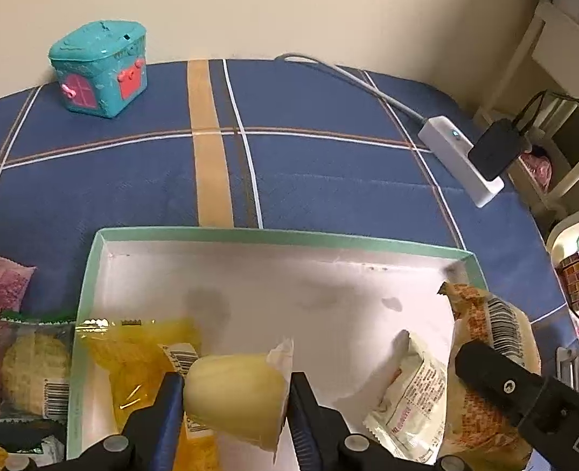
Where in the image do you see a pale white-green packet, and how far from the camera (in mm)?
(411, 401), 183 mm

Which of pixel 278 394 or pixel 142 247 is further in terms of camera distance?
pixel 142 247

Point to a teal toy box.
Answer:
(98, 70)

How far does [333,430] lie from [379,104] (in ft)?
1.346

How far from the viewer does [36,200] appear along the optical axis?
218 mm

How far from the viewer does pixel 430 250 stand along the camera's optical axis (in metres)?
0.250

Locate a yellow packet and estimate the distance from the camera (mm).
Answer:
(147, 358), 141 mm

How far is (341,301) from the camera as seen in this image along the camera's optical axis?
23.2cm

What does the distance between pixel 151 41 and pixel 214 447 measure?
0.422m

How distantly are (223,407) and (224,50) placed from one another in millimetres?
416

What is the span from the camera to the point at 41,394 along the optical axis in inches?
5.22

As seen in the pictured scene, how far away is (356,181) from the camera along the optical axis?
0.303 m

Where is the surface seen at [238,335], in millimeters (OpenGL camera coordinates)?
(-31, -63, -201)

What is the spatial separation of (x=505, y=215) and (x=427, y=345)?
242mm

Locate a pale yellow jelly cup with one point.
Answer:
(236, 399)

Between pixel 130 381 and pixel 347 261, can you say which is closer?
pixel 130 381

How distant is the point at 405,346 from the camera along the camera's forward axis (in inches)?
8.88

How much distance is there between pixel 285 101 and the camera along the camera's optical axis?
0.350 m

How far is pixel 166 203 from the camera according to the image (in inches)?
9.52

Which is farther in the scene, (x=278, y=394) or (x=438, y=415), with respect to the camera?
(x=438, y=415)

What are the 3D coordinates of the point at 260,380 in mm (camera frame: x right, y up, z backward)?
(-8, -46, -98)

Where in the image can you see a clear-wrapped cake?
(36,374)
